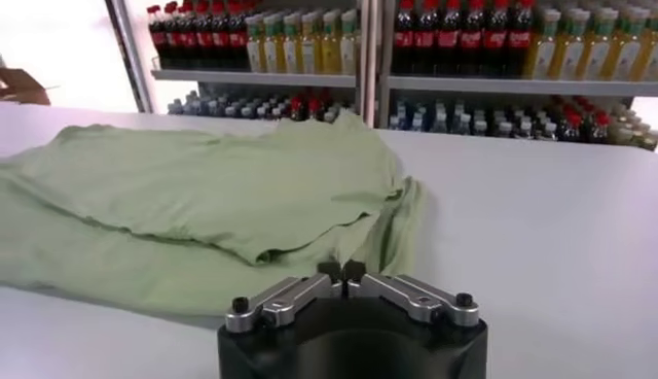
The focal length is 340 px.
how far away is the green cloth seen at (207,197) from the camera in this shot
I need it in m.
0.395 metres
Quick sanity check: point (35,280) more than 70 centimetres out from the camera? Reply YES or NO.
NO
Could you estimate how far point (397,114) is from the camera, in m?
1.322 metres
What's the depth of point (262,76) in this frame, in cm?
128.7 centimetres
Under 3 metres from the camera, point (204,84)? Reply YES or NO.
YES
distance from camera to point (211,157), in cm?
49.0 centimetres
